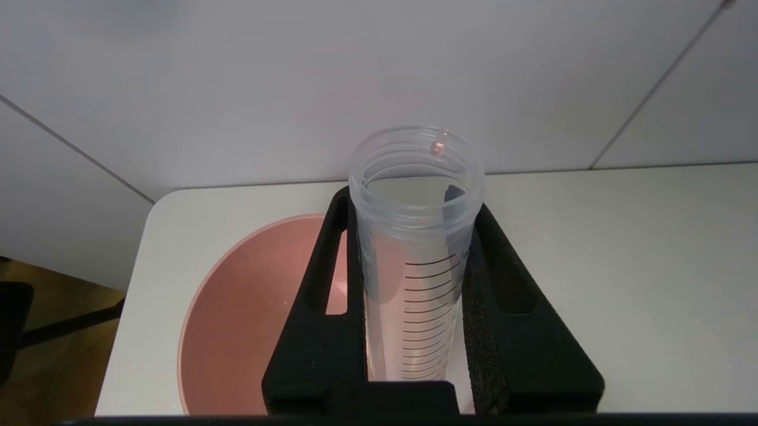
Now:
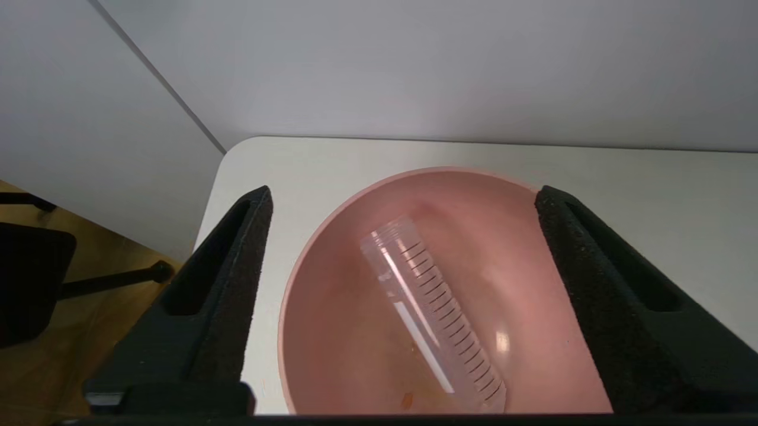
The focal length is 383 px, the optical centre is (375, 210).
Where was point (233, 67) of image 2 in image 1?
[140, 143]
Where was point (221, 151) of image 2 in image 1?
[150, 202]
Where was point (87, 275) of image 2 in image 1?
[50, 321]
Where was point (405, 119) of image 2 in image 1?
[293, 168]
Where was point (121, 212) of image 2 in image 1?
[74, 258]
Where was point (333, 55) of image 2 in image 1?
[217, 131]
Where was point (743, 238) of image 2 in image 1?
[561, 240]
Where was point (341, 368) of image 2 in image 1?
[240, 378]
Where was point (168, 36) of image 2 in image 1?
[80, 126]
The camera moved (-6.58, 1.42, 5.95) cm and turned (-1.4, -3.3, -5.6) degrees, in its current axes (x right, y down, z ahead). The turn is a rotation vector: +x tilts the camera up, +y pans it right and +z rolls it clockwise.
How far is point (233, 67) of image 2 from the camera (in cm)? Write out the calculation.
Same point in image 1: (140, 143)
Lens distortion: small
With the camera's turn undone = (140, 143) rotated by (1.4, 3.3, 5.6) degrees = (176, 115)
Shift in x = 176 - 233 = -57 px
Pixels from centre = 176 - 375 = -199 px
Depth = (focal length * move right - pixels from centre * move ahead) / shift = (383 * (-6.58) - (-199) * 5.95) / (-57) = (-2520.14 - (-1184.05)) / (-57) = -1336.09 / (-57) = 23.4 cm
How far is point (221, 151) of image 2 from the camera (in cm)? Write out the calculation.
Same point in image 1: (150, 202)
Lens distortion: small
With the camera's turn undone = (150, 202) rotated by (1.4, 3.3, 5.6) degrees = (181, 173)
Shift in x = 181 - 221 = -40 px
Pixels from centre = 181 - 375 = -194 px
Depth = (focal length * move right - pixels from centre * move ahead) / shift = (383 * (-6.58) - (-194) * 5.95) / (-40) = (-2520.14 - (-1154.3)) / (-40) = -1365.84 / (-40) = 34.1 cm
